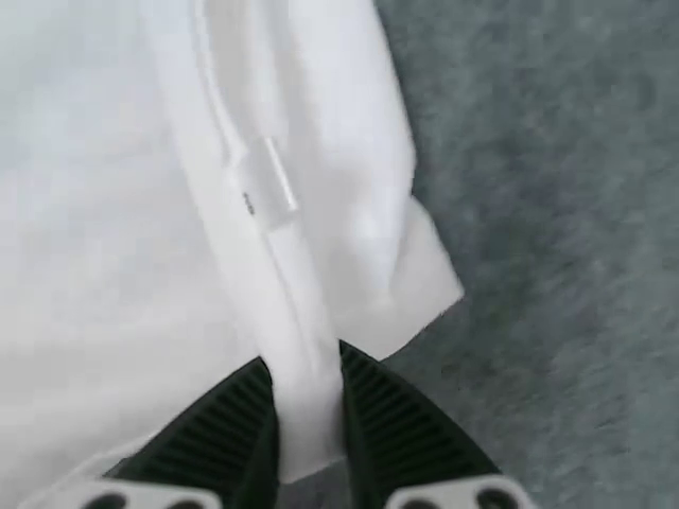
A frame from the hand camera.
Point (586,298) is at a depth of 20.8 cm.
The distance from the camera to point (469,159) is 17.2 cm.
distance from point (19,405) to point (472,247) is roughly 15.6 cm
